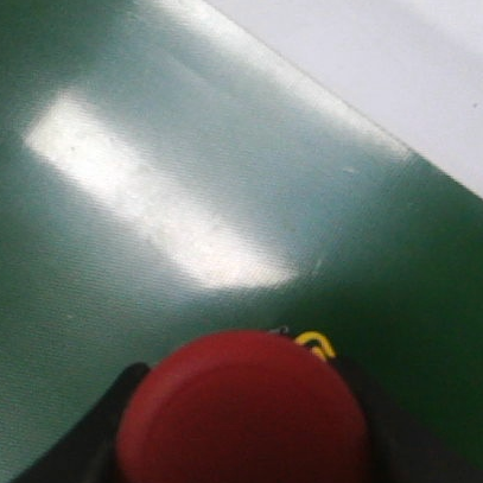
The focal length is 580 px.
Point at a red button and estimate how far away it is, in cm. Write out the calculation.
Position in the image: (242, 438)
Opposite edges: (118, 438), (367, 438)
Apparent span = 367 - 118 = 249 px
True span ≈ 3.7 cm
Distance from the camera = focal length · true span / apparent span = 580 · 3.7 / 249 = 8.6 cm
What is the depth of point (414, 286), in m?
0.160
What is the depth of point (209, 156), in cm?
16.7
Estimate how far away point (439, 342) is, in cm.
15.8
